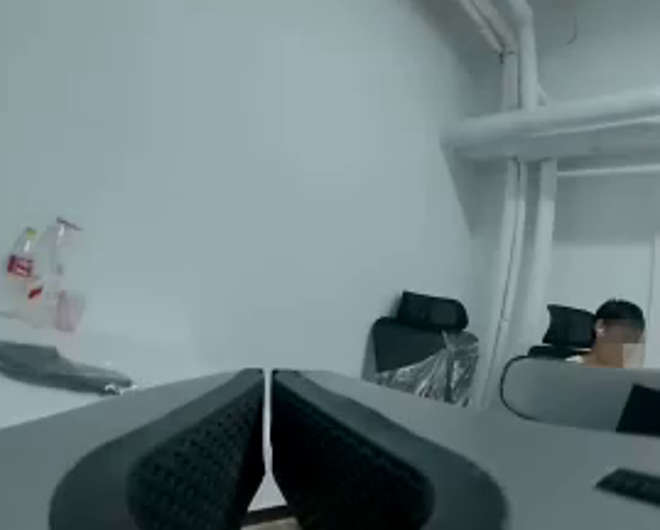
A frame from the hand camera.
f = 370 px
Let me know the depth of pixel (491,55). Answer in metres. 2.27
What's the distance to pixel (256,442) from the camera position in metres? 0.11
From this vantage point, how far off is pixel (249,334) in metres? 1.37
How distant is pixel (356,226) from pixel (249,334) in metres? 0.70
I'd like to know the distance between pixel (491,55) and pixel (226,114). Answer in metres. 2.10
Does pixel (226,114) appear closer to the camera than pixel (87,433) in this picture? No.
